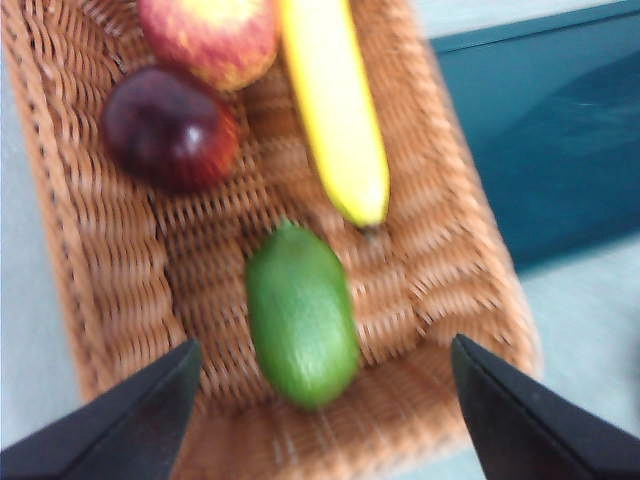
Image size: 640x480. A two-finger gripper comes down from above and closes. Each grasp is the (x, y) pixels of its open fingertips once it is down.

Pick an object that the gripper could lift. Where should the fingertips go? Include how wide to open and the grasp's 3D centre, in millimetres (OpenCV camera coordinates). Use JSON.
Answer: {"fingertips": [[226, 326], [365, 301]], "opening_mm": 71, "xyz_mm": [-15, 37, 230]}

